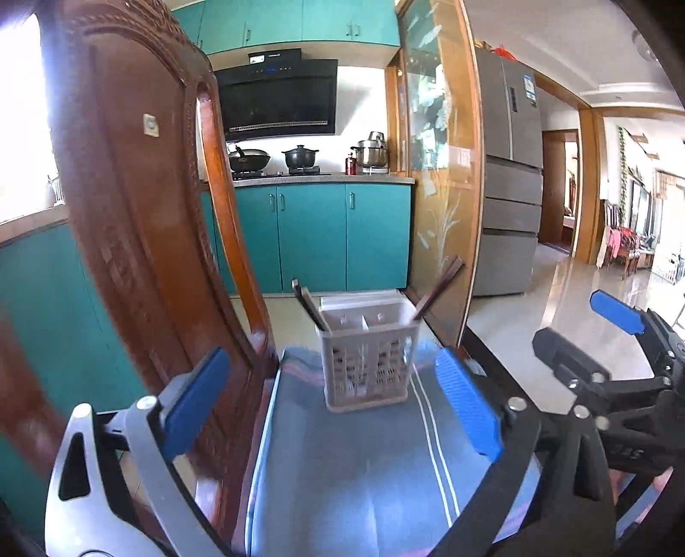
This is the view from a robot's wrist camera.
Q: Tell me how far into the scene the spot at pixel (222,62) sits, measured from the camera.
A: I'd estimate 135.2 centimetres.
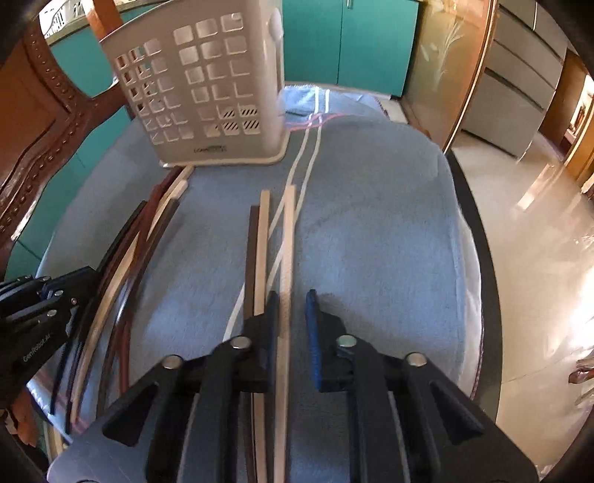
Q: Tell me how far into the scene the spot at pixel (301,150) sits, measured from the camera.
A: I'd estimate 19.3 centimetres.
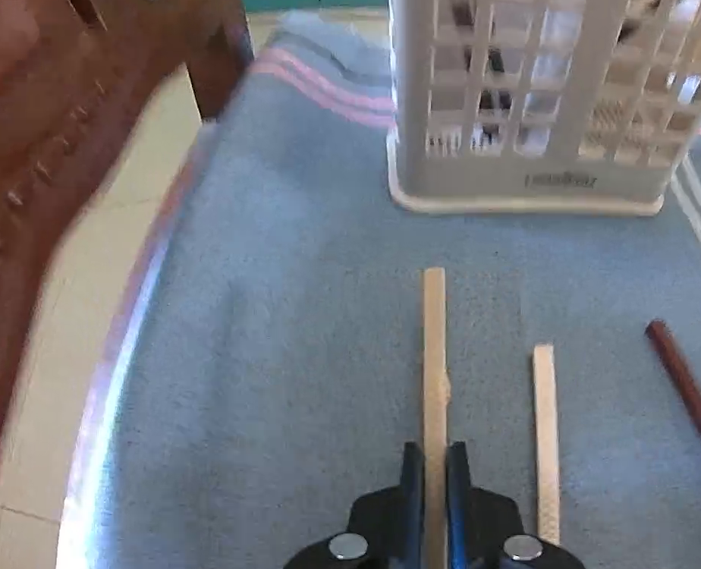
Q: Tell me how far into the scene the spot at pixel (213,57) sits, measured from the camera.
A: I'd estimate 21.5 centimetres.
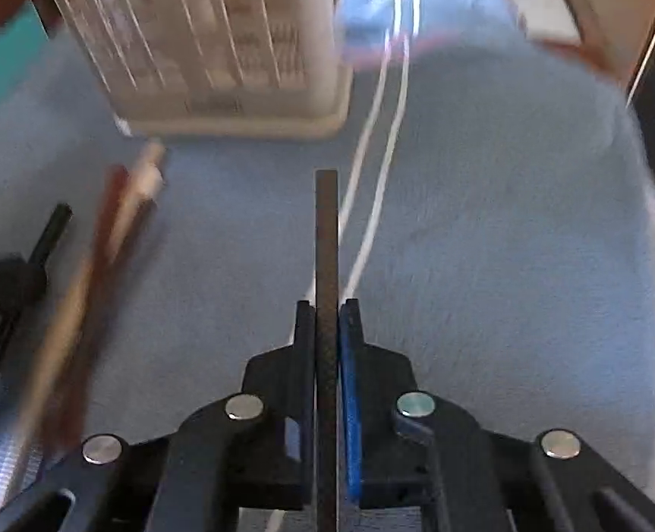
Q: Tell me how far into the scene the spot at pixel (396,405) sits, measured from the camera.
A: I'd estimate 8.2 centimetres.
